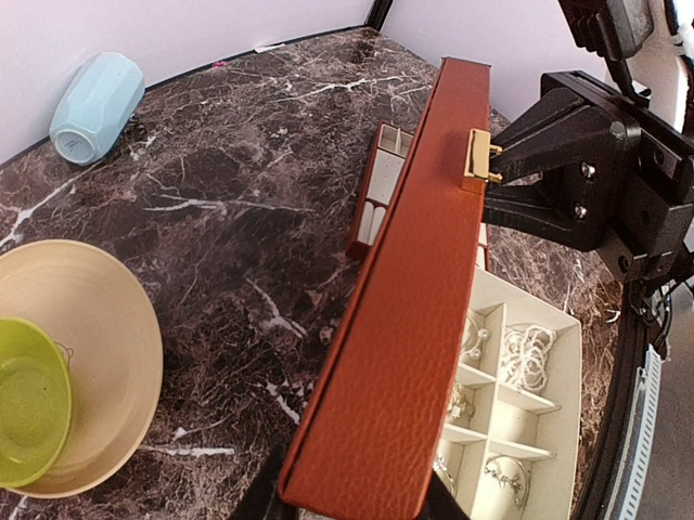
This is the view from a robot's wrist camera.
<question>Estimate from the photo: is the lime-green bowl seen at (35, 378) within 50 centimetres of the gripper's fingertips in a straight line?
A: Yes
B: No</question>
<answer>A</answer>
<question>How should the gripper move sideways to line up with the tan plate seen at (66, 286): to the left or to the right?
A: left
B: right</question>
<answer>A</answer>
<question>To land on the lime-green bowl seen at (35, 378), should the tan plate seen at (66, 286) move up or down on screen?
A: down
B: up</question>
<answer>A</answer>
